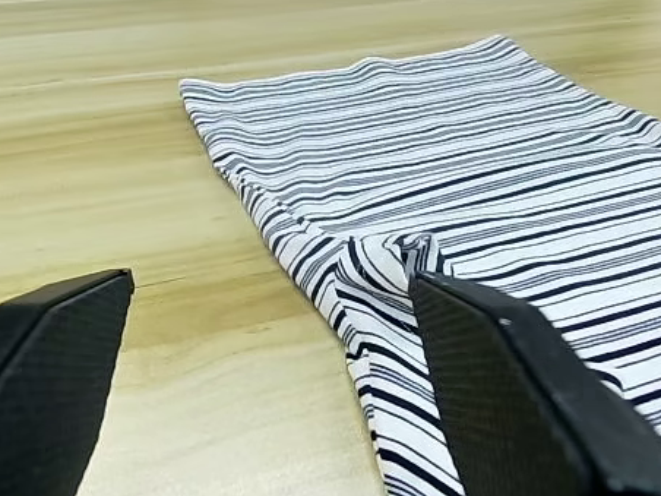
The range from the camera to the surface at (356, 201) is 26.5 centimetres.
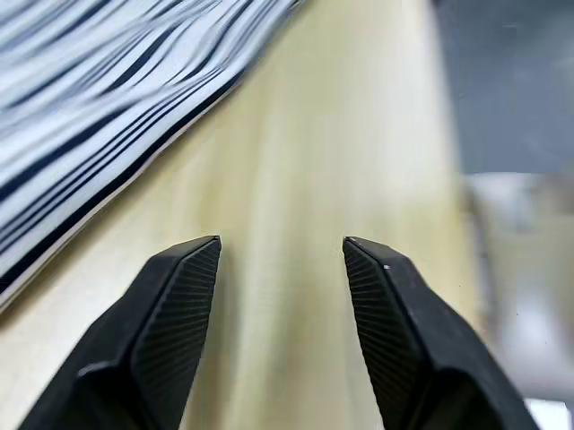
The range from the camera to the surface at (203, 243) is 8.7 centimetres.
